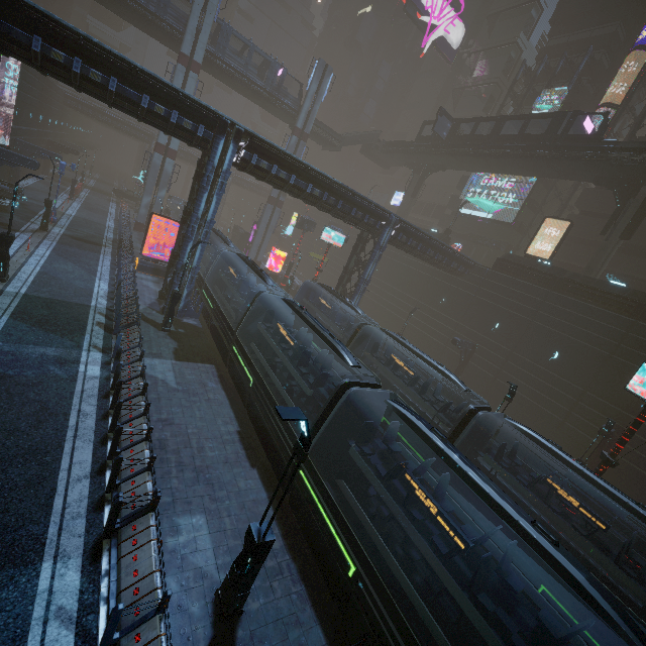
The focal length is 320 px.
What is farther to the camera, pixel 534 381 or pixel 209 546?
pixel 534 381

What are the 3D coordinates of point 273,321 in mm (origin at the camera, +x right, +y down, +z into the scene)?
(-2693, -82, 17406)

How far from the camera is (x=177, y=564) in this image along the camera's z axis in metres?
8.05

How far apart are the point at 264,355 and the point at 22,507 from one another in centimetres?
1105

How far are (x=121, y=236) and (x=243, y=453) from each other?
85.0 feet

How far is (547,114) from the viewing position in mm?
31062

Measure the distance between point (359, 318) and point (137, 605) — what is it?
132ft

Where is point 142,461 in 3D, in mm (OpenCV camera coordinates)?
(-5299, 4082, 9500)

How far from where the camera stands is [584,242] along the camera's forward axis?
119ft

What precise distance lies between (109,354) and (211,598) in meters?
11.1

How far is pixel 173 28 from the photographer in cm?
3297

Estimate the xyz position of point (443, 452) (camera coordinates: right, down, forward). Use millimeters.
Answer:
(2979, 3203, 7977)

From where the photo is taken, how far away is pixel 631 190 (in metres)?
27.3

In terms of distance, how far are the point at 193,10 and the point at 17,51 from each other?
27.1 metres

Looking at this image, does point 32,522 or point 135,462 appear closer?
point 32,522

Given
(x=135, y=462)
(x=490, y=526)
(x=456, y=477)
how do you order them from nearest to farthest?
(x=135, y=462)
(x=490, y=526)
(x=456, y=477)

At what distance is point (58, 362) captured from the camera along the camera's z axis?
12812mm

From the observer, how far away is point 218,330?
1931cm

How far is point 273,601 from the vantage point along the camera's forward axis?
26.8 ft

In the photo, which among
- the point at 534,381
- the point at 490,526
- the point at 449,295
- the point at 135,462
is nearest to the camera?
the point at 135,462

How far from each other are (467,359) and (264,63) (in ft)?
143

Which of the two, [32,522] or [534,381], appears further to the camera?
[534,381]

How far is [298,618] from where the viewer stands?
806 cm
